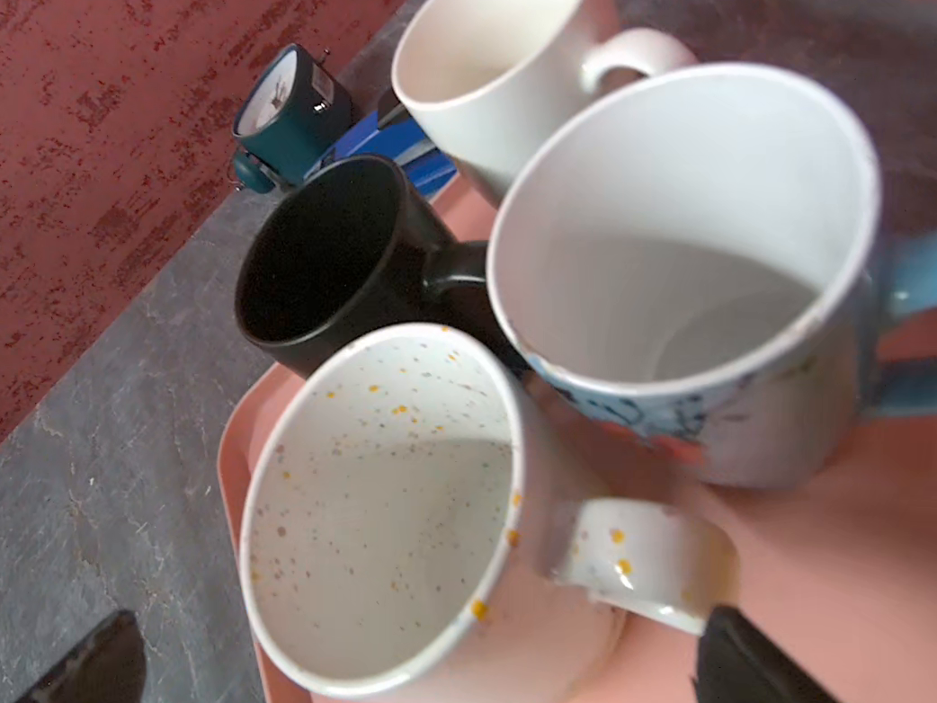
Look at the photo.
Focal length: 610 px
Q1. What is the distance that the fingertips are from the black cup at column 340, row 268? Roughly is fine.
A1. 19cm

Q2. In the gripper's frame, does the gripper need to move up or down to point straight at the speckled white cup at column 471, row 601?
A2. down

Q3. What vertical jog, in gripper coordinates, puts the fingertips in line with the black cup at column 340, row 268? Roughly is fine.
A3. down 2cm

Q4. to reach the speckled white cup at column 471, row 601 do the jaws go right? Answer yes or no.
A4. yes

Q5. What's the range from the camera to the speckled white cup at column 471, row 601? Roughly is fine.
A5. 13cm

